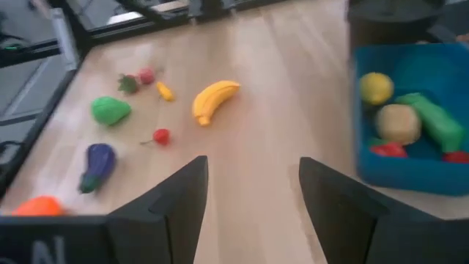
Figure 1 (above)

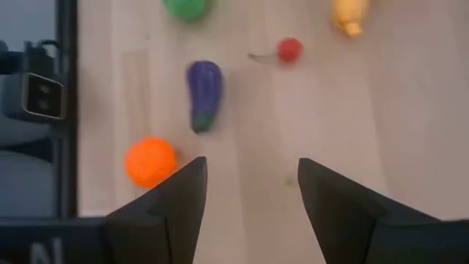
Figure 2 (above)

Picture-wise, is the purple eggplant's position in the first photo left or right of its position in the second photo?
left

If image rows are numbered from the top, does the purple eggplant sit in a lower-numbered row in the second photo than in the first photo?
yes

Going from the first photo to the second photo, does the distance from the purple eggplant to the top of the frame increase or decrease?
decrease

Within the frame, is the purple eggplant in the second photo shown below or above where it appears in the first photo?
above

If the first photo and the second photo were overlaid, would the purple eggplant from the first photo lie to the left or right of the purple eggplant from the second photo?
left

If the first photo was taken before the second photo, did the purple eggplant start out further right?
no

